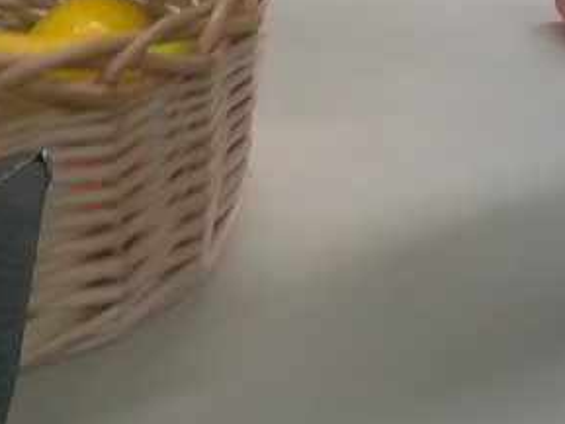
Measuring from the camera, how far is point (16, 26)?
0.335 metres

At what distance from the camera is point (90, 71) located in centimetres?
16.8

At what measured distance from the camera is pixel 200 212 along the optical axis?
0.231 meters

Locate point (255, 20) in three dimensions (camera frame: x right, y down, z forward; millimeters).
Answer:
(-7, -50, 197)

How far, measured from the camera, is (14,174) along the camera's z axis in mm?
91

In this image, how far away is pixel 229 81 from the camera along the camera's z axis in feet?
0.678

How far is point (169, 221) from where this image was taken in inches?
8.73

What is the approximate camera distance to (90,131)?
0.579ft

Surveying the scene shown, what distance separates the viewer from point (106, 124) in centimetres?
17.9

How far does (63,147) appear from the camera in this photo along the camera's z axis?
174 millimetres
